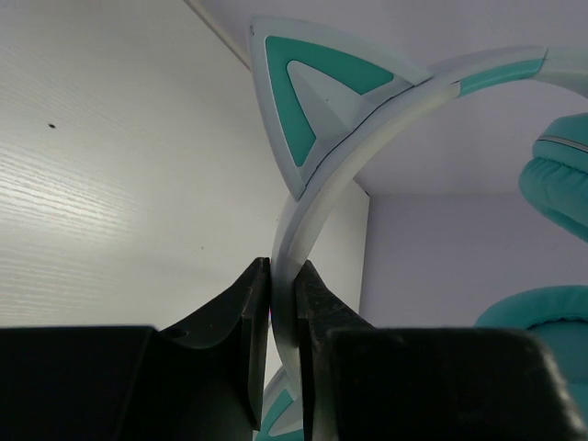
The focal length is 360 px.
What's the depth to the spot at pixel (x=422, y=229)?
95.1 cm
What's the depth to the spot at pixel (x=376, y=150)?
10.9 cm
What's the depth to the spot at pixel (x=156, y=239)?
38.8 cm
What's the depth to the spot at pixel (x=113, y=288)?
34.4 cm
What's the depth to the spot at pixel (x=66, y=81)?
30.4 cm
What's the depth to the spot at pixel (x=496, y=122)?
59.6 cm
